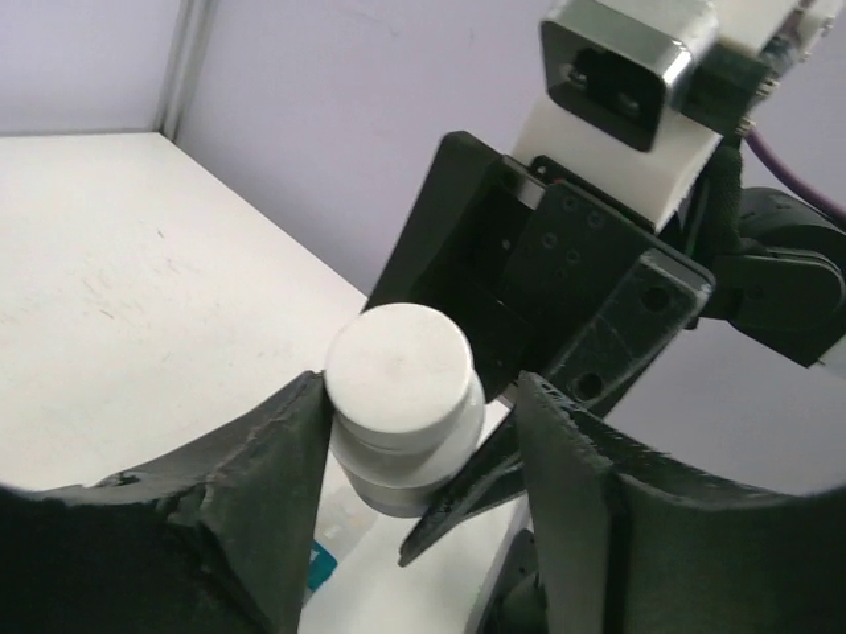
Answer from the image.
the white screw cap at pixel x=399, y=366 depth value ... 13.4cm.
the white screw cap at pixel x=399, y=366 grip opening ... 3.7cm.
